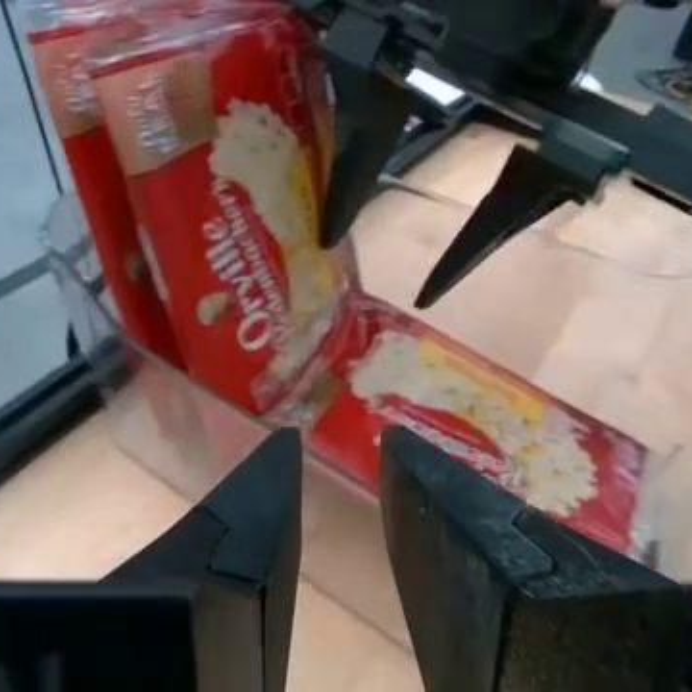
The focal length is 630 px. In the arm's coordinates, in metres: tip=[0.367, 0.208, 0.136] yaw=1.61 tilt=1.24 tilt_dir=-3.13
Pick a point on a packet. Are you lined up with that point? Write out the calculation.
Packet: pixel (410, 381)
Spot straight below the gripper: below the image
Gap right in the image: about 0.053 m
Gap up in the image: about 0.137 m
Image right, in the arm's axes = (cos(yaw), sin(yaw)) = (cos(1.61), sin(1.61)) = (-0.039, 0.999)
Image up, in the arm's axes = (-sin(yaw), cos(yaw)) = (-0.999, -0.039)
Move = gap right * image right + gap up * image up = 0.053 * (-0.039, 0.999) + 0.137 * (-0.999, -0.039) = (-0.139, 0.048) m
New position = tip + move = (0.367, 0.208) + (-0.139, 0.048) = (0.228, 0.256) m
Length of the move = sqrt((-0.139)^2 + 0.048^2) = 0.147 m
Lined up (within 0.02 m)? 0.147 >= 0.02, so no
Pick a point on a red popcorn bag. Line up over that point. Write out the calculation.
Red popcorn bag: pixel (200, 89)
Spot straight below the gripper: below the image
Gap right in the image: about -0.039 m
Gap up in the image: about 0.134 m
Image right, in the arm's axes = (cos(yaw), sin(yaw)) = (cos(1.61), sin(1.61)) = (-0.039, 0.999)
Image up, in the arm's axes = (-sin(yaw), cos(yaw)) = (-0.999, -0.039)
Move = gap right * image right + gap up * image up = -0.039 * (-0.039, 0.999) + 0.134 * (-0.999, -0.039) = (-0.132, -0.044) m
New position = tip + move = (0.367, 0.208) + (-0.132, -0.044) = (0.235, 0.164) m
Length of the move = sqrt((-0.132)^2 + (-0.044)^2) = 0.139 m
Lined up already (within 0.02 m)? 0.139 >= 0.02, so no
